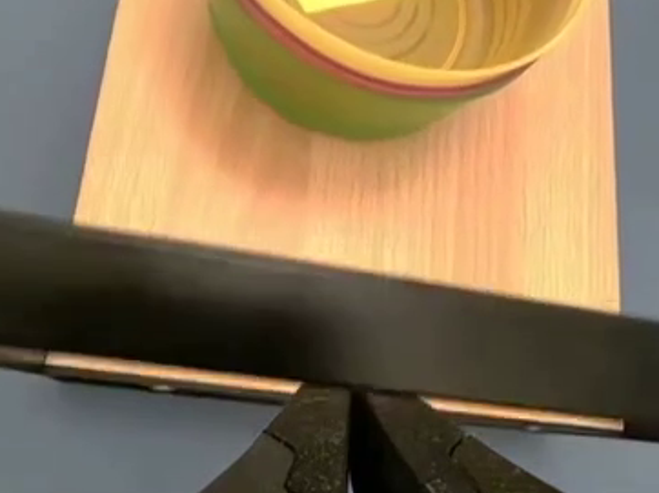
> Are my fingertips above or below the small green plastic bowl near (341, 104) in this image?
below
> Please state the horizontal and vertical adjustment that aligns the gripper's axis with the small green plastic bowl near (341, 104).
right by 0.5 centimeters, up by 4.4 centimeters
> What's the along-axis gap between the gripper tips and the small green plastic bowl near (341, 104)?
approximately 10.3 centimeters
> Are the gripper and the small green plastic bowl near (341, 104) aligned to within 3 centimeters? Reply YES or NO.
NO
